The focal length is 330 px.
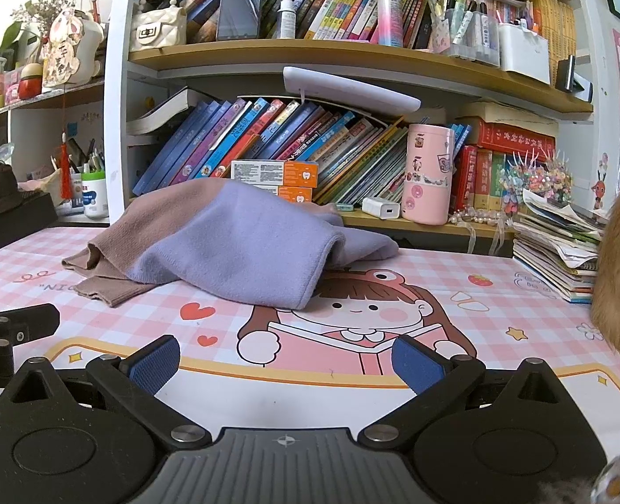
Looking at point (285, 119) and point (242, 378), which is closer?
point (242, 378)

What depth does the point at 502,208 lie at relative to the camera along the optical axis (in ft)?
1.857

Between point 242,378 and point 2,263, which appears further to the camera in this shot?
point 2,263

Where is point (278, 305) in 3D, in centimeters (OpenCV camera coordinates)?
(-3.0, 5.0, 30.4)

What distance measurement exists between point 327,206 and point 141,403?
0.456 m

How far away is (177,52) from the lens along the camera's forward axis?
452mm

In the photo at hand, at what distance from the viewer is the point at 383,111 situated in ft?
1.657

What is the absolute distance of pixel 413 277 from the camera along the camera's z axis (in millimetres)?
404

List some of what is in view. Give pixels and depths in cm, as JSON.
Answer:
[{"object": "pink tumbler", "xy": [427, 173], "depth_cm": 49.2}, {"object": "white charger", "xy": [381, 207], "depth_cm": 51.8}]

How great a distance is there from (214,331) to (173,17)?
0.526 m

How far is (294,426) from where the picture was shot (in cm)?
17.4

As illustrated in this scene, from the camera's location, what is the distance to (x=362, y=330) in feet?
0.928

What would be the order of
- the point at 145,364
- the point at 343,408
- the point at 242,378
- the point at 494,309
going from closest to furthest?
1. the point at 145,364
2. the point at 343,408
3. the point at 242,378
4. the point at 494,309

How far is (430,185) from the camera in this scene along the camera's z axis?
0.496 meters

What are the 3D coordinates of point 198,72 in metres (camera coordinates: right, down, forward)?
(-0.215, -0.361, 0.562)

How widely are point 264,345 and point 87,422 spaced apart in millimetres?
208

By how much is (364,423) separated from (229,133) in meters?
0.530

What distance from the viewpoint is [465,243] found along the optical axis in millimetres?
540
